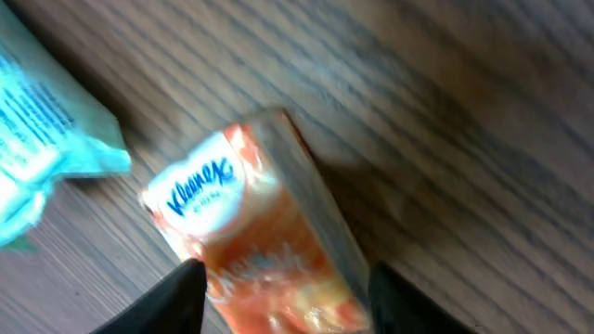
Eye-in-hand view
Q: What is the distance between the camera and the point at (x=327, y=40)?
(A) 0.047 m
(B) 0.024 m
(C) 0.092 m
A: C
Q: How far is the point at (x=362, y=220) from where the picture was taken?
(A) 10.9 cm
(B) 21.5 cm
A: A
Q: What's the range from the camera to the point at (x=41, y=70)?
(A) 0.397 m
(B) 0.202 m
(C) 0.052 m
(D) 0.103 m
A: D
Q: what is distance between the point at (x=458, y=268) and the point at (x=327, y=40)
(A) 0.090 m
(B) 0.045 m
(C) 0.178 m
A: A
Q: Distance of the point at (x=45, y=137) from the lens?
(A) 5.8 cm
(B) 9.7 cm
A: B
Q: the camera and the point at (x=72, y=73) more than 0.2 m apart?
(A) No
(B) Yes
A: A
